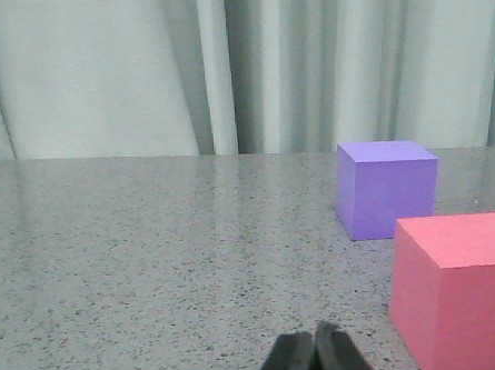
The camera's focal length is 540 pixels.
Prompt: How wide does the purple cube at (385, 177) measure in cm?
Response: 7.6

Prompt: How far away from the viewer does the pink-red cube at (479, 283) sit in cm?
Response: 23.2

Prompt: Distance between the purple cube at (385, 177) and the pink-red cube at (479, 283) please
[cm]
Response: 16.7

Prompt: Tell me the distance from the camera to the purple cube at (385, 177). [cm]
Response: 38.5

